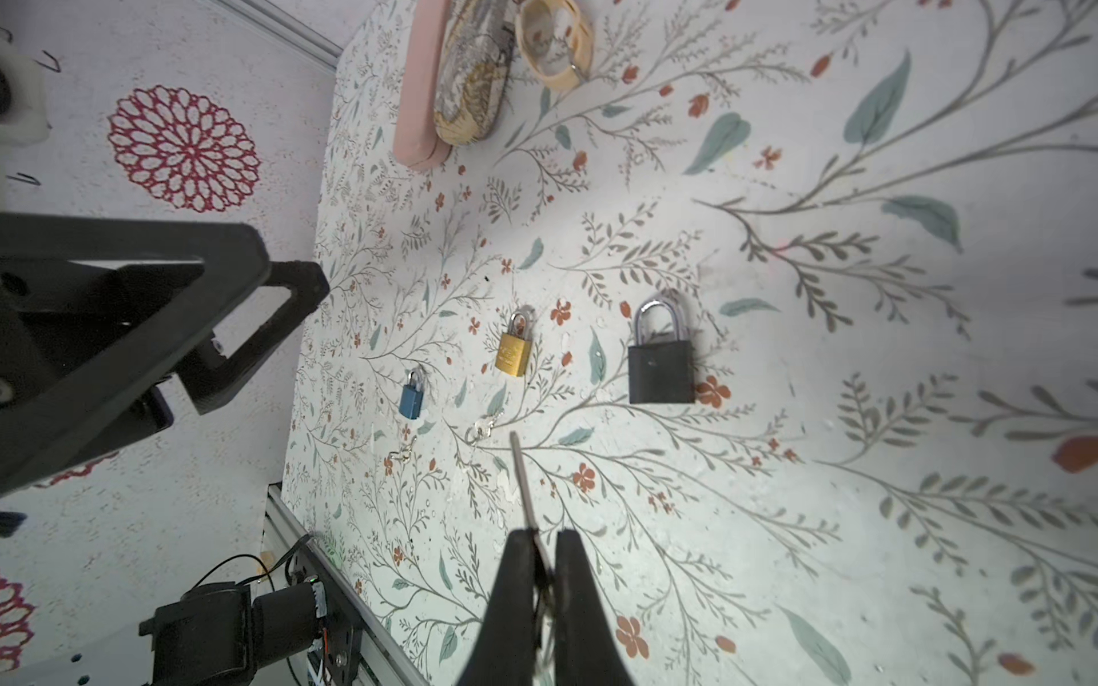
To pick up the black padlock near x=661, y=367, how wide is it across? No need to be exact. 30 millimeters.
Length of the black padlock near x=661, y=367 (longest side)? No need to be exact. 51 millimeters.
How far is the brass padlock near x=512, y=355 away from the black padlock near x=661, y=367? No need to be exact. 110 millimeters.
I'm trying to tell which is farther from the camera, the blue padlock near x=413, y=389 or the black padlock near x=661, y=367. The blue padlock.
